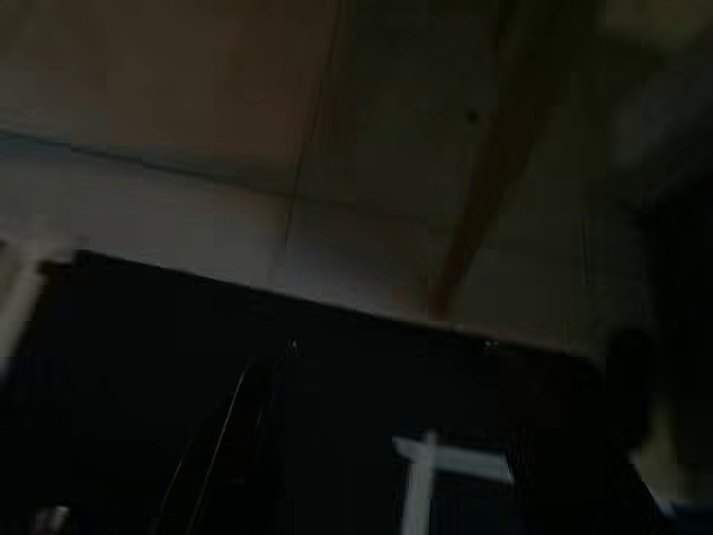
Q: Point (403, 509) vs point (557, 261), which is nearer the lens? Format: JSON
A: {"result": "point (403, 509)"}
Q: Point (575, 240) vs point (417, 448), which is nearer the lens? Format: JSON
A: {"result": "point (417, 448)"}
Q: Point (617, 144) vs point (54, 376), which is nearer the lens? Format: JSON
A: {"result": "point (54, 376)"}
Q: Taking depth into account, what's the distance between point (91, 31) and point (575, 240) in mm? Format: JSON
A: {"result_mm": 1094}
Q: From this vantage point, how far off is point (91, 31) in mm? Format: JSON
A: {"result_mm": 942}
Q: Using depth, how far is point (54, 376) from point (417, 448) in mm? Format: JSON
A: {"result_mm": 591}
